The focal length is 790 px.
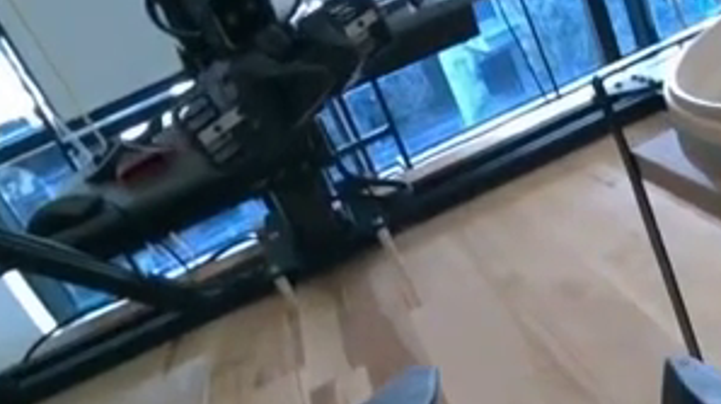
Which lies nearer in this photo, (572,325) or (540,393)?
(540,393)

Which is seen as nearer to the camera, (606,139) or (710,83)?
(710,83)

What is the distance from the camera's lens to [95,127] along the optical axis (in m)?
3.577

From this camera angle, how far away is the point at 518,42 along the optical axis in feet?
11.700

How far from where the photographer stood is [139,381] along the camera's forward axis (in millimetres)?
726

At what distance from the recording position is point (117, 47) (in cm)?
348.5

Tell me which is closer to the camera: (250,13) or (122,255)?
(250,13)

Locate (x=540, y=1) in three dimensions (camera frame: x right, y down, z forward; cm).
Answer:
(81.7, -90.2, 352.0)

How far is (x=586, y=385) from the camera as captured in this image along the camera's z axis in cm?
42.9

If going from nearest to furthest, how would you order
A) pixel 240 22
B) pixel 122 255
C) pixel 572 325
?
1. pixel 572 325
2. pixel 240 22
3. pixel 122 255

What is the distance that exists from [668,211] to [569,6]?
3149mm

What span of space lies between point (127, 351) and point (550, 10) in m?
3.114

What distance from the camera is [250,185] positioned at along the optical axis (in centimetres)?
76.9

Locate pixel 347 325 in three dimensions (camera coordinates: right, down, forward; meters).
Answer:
(-0.009, 0.101, 0.642)

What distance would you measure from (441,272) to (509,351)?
162mm

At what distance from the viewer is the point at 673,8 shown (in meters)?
3.487

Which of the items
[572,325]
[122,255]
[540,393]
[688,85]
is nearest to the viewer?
[688,85]

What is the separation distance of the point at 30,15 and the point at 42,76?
9.66 inches

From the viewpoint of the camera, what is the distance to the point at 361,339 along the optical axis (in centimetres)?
60.8

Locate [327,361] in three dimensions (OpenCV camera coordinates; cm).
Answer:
(-2.3, 12.2, 59.9)

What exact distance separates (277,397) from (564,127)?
0.416 metres

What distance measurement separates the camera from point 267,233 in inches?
34.47

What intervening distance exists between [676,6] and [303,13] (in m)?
3.314
